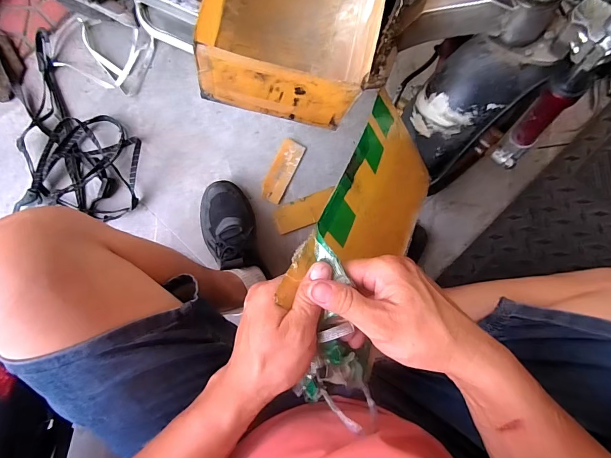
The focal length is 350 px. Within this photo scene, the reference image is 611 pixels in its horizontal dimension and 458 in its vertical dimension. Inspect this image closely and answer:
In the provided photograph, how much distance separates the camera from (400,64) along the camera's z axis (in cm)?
77.5

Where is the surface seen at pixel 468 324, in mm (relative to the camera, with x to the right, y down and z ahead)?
(124, 74, 290)

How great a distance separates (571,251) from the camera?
79.8 cm

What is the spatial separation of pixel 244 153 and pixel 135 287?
466 mm

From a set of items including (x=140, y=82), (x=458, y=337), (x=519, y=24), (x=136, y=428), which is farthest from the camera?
(x=140, y=82)

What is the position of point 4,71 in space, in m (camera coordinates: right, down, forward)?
(-0.609, -0.318, 0.651)

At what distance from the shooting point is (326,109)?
41.2 centimetres

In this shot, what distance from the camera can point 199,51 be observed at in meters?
0.34

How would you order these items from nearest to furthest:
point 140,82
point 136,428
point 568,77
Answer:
point 136,428 < point 568,77 < point 140,82

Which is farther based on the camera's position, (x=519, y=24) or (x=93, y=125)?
(x=93, y=125)

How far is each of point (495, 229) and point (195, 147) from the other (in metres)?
0.67

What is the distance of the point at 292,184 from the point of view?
2.456 ft

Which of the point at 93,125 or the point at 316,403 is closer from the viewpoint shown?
the point at 316,403

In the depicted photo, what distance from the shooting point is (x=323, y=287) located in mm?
302

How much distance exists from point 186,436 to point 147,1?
20.64 inches

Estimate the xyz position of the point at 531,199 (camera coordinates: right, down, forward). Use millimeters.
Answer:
(473, -64, 807)

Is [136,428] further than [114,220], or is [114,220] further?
[114,220]

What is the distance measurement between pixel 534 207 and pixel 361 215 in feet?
1.89

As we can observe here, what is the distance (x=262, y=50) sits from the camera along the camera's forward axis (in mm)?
456

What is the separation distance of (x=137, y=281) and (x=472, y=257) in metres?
0.67

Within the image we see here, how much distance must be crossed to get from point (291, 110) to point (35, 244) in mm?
299

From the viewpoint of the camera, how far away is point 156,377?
0.34 m

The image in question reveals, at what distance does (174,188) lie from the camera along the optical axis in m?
0.71
